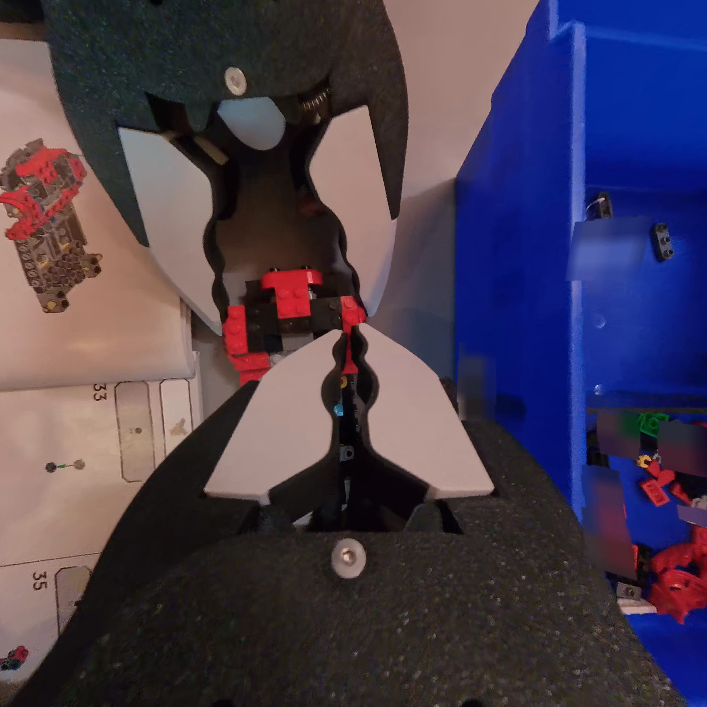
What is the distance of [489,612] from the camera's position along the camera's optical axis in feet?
0.143

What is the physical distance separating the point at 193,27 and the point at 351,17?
0.143ft

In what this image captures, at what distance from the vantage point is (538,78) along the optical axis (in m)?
0.095

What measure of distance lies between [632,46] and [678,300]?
5.98 inches

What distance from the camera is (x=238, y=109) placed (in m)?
0.110

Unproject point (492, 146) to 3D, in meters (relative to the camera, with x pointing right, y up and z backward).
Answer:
(0.060, 0.090, -0.128)

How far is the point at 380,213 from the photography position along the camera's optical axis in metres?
0.123

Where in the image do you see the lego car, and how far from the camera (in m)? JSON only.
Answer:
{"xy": [294, 317], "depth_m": 0.147}

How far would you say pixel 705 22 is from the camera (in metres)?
0.105

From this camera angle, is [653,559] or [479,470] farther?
[653,559]

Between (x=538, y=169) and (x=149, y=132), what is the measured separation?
4.96 inches

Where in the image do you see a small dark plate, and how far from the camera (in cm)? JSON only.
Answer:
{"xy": [664, 241], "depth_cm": 18.5}

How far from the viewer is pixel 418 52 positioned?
0.593 feet

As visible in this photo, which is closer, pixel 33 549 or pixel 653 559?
pixel 33 549

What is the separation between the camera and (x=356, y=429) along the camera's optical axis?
167 millimetres

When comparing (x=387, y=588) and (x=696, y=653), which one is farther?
(x=696, y=653)

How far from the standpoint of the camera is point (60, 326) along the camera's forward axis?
14.2 cm

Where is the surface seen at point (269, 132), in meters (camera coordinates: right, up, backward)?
(-0.034, 0.090, -0.122)

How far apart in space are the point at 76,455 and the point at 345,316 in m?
0.159
